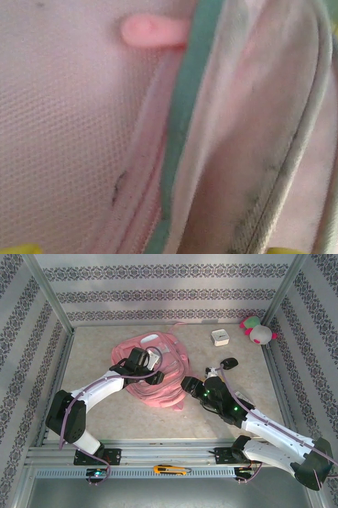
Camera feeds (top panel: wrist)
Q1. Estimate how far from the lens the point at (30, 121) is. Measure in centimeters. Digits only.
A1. 16.0

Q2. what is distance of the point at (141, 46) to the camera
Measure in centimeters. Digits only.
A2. 18.0

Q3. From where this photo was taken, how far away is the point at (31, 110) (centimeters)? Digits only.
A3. 16.0

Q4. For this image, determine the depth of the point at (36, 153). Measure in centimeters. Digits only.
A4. 16.4

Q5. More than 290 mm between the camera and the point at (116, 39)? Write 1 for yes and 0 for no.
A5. 0

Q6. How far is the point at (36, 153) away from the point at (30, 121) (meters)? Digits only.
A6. 0.015

